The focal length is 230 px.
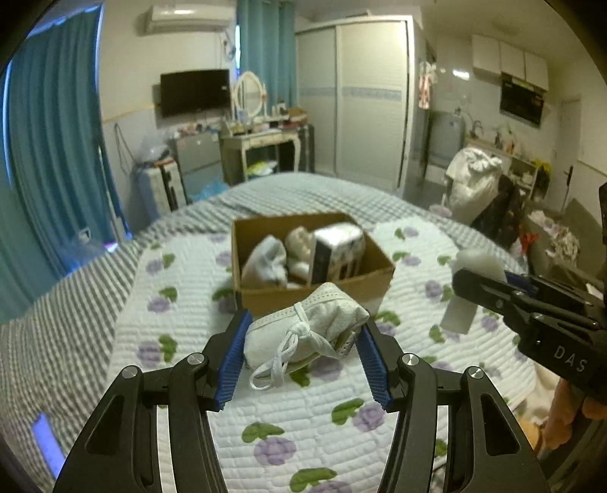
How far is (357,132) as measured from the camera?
89.71 inches

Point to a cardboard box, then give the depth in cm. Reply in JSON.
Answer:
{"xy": [265, 299], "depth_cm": 26.0}

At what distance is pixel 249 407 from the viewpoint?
0.25m

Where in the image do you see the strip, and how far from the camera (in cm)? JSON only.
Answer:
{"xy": [474, 265], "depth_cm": 12.0}

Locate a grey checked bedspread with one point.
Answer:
[56, 322]

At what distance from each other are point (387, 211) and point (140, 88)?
2.16m

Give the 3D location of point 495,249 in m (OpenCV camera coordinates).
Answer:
(0.552, -0.015, 0.495)

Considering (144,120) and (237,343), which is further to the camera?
(144,120)

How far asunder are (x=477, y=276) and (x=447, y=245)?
486 mm

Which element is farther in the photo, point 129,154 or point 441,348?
point 129,154

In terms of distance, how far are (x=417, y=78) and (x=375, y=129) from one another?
30.55 inches

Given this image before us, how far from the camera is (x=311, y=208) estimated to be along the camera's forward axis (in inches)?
25.90

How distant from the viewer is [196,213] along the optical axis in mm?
607

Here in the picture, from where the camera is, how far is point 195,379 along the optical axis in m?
0.07

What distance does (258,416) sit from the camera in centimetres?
24.2

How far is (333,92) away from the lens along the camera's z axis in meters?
2.19

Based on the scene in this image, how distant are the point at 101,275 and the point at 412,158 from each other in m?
2.67

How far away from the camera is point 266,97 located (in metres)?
2.21

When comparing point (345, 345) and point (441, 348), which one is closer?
point (345, 345)

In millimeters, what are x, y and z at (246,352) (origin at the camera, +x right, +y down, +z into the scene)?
(-24, 42, 94)
